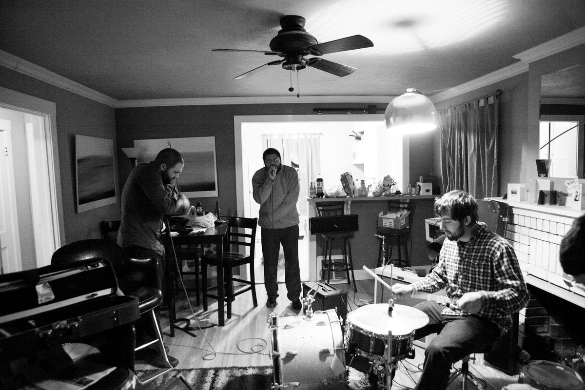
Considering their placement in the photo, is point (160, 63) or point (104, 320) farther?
point (160, 63)

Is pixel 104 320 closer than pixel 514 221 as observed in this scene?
Yes

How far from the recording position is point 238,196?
479 cm

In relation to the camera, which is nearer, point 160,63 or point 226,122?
point 160,63

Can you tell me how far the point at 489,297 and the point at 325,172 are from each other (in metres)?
5.05

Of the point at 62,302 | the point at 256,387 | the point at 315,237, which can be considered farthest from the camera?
the point at 315,237

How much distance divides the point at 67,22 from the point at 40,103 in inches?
50.2

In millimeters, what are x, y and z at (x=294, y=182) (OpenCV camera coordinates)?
(22, -125, 3646)

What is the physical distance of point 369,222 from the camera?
483 centimetres

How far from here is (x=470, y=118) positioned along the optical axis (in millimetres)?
3963

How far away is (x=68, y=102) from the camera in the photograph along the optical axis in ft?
11.8

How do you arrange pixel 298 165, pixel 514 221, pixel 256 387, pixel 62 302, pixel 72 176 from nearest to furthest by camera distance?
pixel 62 302, pixel 256 387, pixel 514 221, pixel 72 176, pixel 298 165

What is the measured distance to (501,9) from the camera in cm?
214

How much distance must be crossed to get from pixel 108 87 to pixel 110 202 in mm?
1392

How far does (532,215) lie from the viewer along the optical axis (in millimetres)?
2707

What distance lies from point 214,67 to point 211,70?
12cm

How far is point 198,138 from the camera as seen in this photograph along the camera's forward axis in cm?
472

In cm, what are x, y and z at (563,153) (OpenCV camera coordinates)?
(202, -31, 270)

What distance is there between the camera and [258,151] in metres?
6.52

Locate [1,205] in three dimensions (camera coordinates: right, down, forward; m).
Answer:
(-2.62, 0.10, 3.27)

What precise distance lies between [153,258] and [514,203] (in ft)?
9.17

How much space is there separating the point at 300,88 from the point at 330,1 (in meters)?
2.21

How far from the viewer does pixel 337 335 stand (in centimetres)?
202
